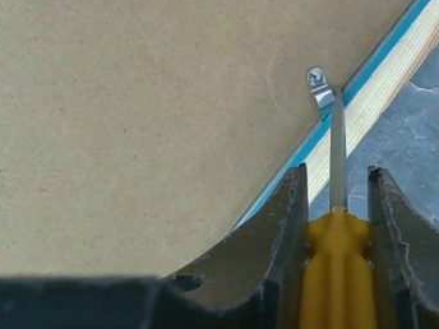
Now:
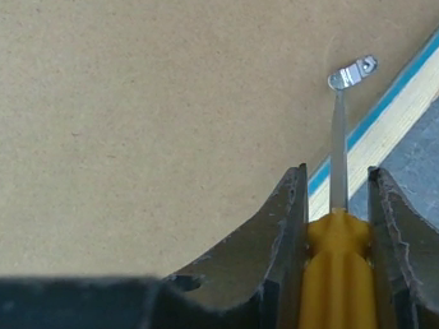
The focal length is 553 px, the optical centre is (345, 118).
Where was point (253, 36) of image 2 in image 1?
[191, 55]
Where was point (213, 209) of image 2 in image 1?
[157, 237]
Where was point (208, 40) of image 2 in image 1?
[142, 62]
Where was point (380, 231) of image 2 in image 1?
on the gripper
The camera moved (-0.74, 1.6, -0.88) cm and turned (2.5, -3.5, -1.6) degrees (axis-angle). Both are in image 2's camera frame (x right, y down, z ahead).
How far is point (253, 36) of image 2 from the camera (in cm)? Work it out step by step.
Same point in image 1: (191, 55)
Lens distortion: small
Corrected for the turn = (191, 55) rotated by (-2.5, 3.5, 1.6) degrees = (229, 76)
Shift in y = 76 − 36 = 40 px
Pixels from centre = 76 − 118 = -42 px
Depth = (focal length × move down − pixels from centre × move ahead) / shift = (553 × 1.6 − (-42) × (-0.88)) / 40 = (884.8 − 36.96) / 40 = 847.84 / 40 = 21.2 cm
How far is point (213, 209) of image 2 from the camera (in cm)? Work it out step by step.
Same point in image 1: (157, 237)
Lens distortion: small
Corrected for the turn = (157, 237) rotated by (-2.5, 3.5, 1.6) degrees = (189, 255)
Shift in y = 255 − 209 = 46 px
Pixels from centre = 255 − 118 = 137 px
Depth = (focal length × move down − pixels from centre × move ahead) / shift = (553 × 1.6 − 137 × (-0.88)) / 46 = (884.8 − (-120.56)) / 46 = 1005.36 / 46 = 21.9 cm
